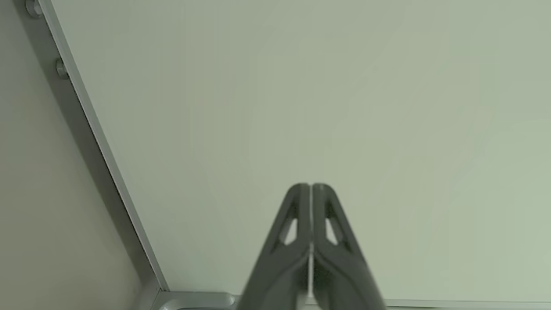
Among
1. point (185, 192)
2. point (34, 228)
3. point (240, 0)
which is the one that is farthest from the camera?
point (185, 192)

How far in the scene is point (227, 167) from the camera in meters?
0.698

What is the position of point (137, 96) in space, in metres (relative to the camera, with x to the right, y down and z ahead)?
(-0.226, -0.096, 0.650)

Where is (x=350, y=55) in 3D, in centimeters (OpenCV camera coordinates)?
(11.1, -14.4, 55.8)

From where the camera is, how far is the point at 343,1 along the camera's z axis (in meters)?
0.522

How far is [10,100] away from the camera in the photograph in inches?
23.94

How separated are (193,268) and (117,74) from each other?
0.449 meters

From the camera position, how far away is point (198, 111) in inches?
25.43

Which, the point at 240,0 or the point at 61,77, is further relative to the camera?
the point at 61,77

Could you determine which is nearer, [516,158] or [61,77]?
[516,158]

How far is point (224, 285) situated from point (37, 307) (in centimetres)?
37.2

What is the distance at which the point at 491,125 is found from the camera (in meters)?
0.562

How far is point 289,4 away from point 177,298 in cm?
72.7

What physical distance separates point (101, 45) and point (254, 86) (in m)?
0.245

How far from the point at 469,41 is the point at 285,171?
13.93 inches

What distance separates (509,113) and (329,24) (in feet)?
0.977

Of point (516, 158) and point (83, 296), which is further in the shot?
point (83, 296)

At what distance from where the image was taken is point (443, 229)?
2.257 ft

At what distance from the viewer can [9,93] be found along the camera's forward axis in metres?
0.609

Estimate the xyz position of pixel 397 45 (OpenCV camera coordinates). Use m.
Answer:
(0.174, -0.155, 0.537)

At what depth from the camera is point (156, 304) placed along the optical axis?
0.961 meters

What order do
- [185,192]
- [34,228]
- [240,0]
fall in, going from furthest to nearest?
[185,192]
[34,228]
[240,0]

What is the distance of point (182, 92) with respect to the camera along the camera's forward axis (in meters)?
0.633
